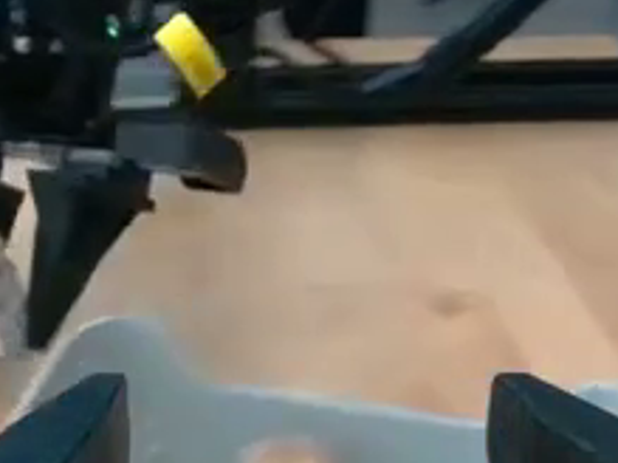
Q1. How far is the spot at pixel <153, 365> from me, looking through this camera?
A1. 31.7 centimetres

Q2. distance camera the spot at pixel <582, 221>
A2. 55.6 centimetres

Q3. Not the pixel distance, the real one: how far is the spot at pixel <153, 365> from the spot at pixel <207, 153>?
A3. 8.2 centimetres

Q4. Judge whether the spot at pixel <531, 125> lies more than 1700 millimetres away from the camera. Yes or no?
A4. no

